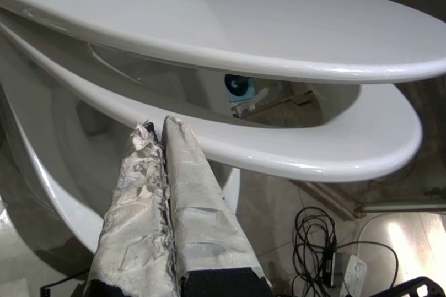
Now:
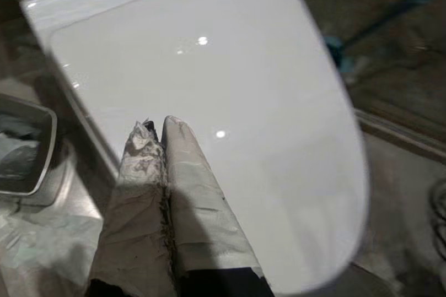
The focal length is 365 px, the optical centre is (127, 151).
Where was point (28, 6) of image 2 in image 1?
out of view
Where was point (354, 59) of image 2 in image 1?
[257, 90]
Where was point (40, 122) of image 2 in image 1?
out of view
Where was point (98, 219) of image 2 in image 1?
out of view
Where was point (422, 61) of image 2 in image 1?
[308, 101]
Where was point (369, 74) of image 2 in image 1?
[267, 104]
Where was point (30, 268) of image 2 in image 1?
out of view
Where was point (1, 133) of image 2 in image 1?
out of view
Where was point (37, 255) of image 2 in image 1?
out of view
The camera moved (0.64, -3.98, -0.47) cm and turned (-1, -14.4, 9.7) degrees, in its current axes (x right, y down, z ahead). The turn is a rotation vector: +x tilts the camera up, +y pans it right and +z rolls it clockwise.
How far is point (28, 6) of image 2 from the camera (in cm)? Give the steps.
Match in image 1: out of view, so can't triangulate
Depth by eye ≈ 57.7 cm
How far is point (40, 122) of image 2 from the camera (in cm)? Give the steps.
Match in image 1: out of view, so can't triangulate
Depth by eye ≈ 67.7 cm
